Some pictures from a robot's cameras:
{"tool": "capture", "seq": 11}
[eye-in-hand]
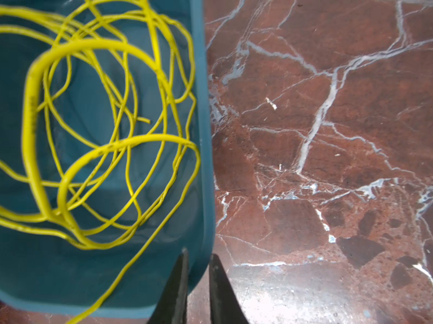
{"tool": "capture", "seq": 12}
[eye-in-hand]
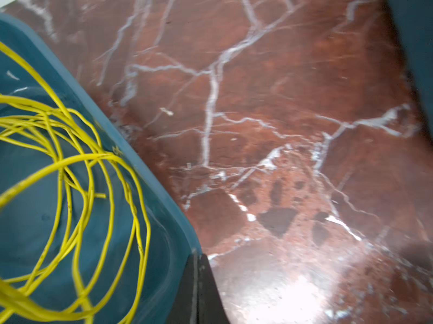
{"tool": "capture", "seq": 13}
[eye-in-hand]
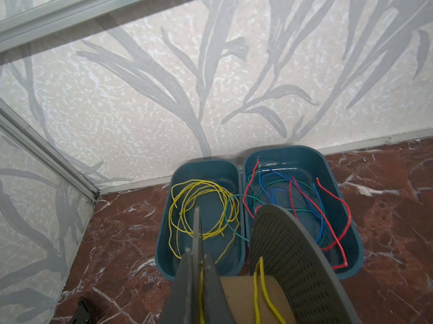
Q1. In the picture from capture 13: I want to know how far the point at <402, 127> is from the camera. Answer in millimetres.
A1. 494 millimetres

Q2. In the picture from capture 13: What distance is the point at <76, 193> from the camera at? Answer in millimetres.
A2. 514 millimetres

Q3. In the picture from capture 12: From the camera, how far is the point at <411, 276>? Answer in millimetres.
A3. 151 millimetres

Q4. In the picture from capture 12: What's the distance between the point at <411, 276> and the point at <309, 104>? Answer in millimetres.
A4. 140 millimetres

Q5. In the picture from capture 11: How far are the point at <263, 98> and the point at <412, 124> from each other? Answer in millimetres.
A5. 110 millimetres

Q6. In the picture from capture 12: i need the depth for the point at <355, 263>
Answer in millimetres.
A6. 152 millimetres

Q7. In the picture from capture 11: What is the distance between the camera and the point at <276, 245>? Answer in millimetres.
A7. 158 millimetres

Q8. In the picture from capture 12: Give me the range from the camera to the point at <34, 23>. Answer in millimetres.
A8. 166 millimetres

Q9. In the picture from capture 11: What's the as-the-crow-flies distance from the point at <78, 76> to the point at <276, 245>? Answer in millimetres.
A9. 224 millimetres

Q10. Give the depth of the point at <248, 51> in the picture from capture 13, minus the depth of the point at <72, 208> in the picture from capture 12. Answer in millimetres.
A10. 180 millimetres

